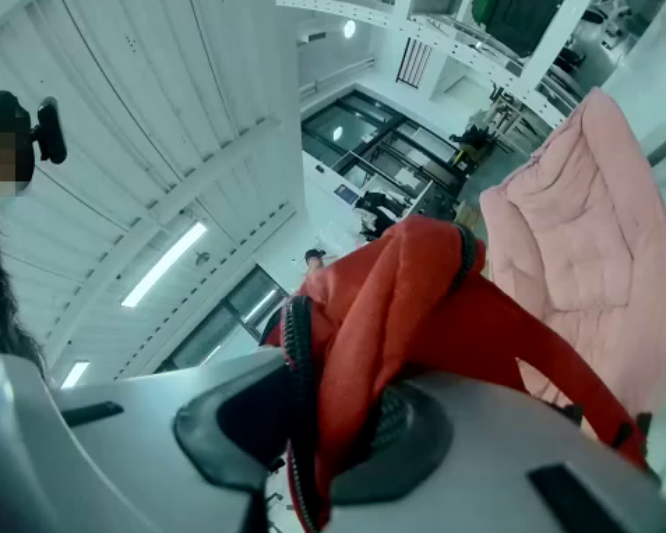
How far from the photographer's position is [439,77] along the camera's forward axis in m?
3.572

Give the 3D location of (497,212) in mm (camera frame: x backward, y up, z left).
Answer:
(-677, 186, -624)

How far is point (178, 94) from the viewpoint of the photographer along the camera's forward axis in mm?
968

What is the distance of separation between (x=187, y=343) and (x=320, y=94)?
233.99 inches

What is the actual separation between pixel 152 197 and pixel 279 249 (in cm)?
201.9

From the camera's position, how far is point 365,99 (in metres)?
4.423

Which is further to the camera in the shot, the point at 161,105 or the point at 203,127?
the point at 203,127

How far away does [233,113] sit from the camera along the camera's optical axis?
1475mm

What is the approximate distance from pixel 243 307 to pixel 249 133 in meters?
2.679

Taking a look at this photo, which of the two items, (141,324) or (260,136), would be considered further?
(141,324)

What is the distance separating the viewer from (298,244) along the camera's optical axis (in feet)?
10.782

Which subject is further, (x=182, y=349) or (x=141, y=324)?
(x=182, y=349)

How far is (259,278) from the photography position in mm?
3442

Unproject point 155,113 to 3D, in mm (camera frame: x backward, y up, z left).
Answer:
(-945, 1033, 1221)

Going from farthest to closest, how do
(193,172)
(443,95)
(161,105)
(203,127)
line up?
(443,95), (193,172), (203,127), (161,105)

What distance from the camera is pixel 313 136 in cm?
414.4

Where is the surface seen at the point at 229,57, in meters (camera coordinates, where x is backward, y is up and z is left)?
(-1.025, 1.548, 0.755)

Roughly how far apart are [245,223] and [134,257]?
1555 mm

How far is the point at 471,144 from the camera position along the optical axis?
345.6 cm

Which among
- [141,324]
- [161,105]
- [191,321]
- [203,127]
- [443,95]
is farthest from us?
[443,95]

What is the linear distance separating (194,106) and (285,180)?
171.5 centimetres

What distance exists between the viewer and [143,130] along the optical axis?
0.959 metres

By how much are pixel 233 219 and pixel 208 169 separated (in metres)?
1.028
